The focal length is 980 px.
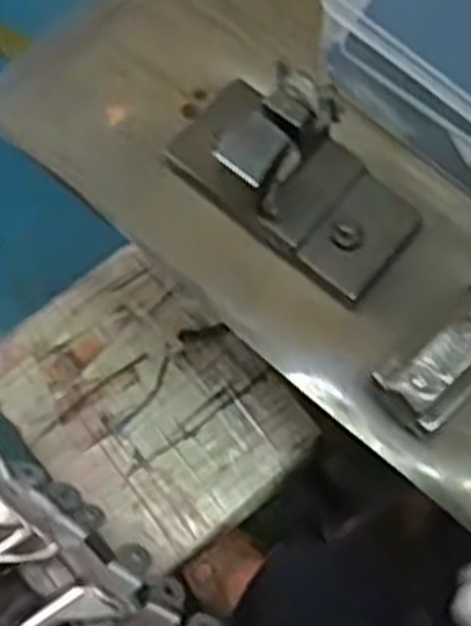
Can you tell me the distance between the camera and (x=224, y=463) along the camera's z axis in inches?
35.65

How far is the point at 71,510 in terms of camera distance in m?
0.567

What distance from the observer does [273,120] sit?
49.1 cm

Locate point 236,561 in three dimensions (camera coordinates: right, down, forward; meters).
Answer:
(0.001, 0.287, 1.114)

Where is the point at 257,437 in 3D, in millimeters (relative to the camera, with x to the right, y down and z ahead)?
(21, 117, 907)

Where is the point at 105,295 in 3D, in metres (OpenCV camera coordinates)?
(-0.126, -0.016, 0.979)

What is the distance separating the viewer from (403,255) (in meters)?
0.526

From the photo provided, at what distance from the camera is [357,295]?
20.23 inches

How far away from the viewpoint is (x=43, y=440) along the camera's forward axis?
92.6 centimetres

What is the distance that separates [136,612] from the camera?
1.757 feet

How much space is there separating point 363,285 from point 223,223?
85 mm

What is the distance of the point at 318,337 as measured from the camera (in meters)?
0.531

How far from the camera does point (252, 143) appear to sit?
1.610 ft
